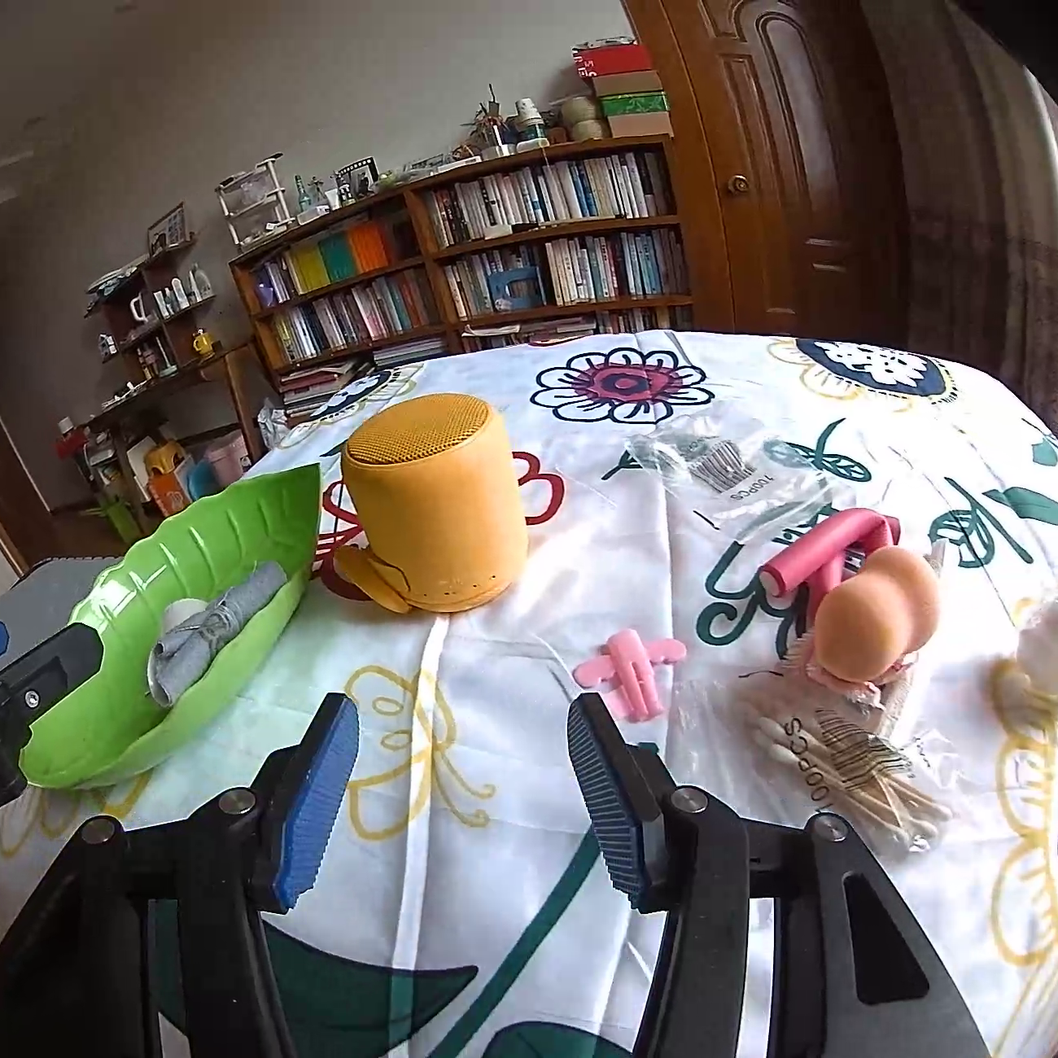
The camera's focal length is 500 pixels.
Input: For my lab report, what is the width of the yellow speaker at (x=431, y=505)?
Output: around 7.2 centimeters
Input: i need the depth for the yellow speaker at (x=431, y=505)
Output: around 18.6 centimeters
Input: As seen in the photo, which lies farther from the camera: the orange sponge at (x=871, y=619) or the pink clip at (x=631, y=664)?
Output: the pink clip
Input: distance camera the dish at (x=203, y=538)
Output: around 31.5 centimeters
